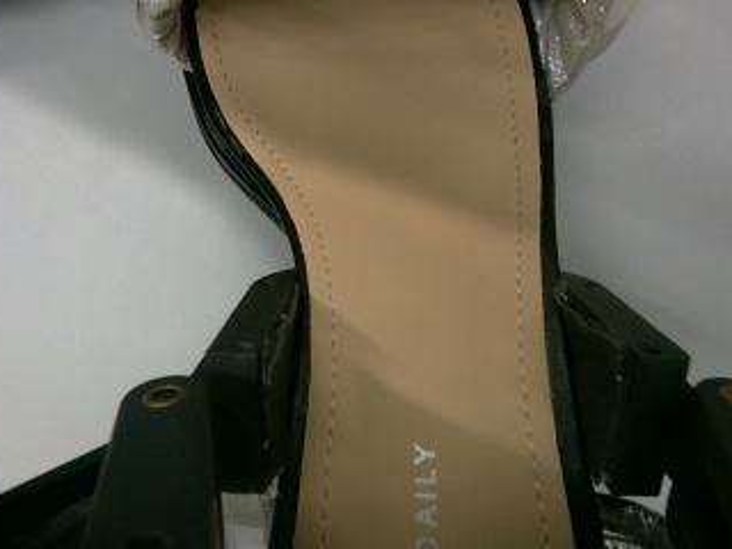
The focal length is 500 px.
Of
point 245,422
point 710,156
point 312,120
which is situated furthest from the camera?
point 710,156

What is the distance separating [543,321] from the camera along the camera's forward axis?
8.0cm

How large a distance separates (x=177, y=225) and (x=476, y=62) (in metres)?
0.094

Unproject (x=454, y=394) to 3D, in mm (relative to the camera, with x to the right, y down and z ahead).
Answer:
(13, 18, 75)

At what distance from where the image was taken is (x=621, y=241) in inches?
5.12

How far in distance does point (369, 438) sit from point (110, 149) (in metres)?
0.124

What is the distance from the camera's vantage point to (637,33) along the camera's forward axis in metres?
0.141

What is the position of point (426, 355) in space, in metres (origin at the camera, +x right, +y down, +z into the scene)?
(0.009, 0.013, 0.078)

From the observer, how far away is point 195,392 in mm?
67

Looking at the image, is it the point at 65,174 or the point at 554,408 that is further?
the point at 65,174

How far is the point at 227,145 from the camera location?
8.9 cm

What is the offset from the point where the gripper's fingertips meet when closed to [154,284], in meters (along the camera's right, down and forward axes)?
(-0.070, -0.004, 0.027)

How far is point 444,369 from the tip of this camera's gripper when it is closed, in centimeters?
3.6

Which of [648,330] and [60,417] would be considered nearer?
[648,330]

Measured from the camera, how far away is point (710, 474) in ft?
0.185

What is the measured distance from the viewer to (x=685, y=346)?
123mm

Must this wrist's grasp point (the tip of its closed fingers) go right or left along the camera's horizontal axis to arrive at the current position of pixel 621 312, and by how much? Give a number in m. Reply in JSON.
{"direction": "right", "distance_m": 0.028}

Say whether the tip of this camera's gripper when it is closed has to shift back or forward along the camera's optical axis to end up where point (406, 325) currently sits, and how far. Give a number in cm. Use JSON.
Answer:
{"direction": "back", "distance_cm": 3.3}

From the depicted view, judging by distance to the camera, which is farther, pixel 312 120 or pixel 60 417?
pixel 60 417

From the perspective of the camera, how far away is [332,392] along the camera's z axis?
0.246 feet

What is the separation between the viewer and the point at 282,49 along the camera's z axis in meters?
0.093

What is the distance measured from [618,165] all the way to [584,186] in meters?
0.011

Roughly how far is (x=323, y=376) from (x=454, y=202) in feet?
0.120

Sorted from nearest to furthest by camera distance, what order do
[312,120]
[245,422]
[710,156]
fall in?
[245,422]
[312,120]
[710,156]

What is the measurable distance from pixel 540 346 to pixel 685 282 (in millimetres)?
73

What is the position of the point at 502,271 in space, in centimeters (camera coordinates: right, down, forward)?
(2.3, -0.1, 8.2)

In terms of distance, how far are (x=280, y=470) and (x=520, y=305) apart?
4.5 centimetres
